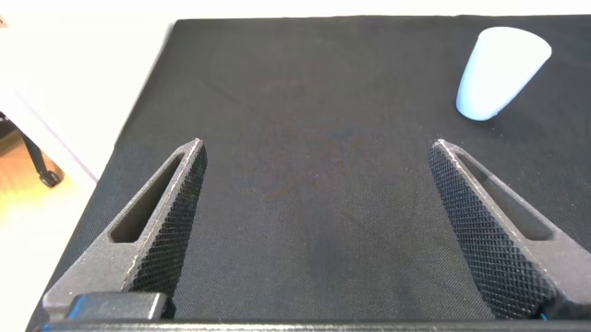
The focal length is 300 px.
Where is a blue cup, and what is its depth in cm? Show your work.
Location: (500, 68)
Edge pixels: (472, 51), (519, 91)
Apparent size = sqrt((519 - 472)**2 + (91 - 51)**2) = 62 px
True size ~ 7.5 cm
Distance = focal length * true size / apparent size = 300 * 7.5 / 62 = 36.3 cm
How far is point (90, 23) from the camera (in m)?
0.44
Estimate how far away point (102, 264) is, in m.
0.07
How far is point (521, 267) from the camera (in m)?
0.07
